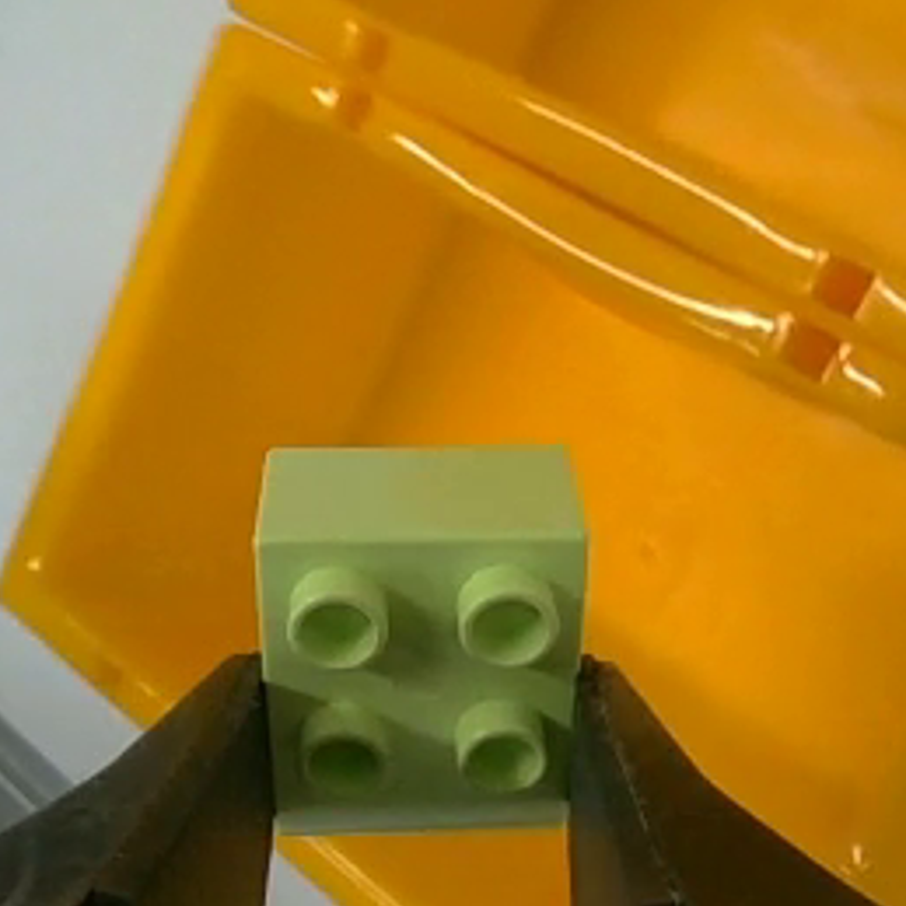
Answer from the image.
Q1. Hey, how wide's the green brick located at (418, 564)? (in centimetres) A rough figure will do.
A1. 3

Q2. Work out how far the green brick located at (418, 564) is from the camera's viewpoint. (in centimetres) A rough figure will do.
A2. 13

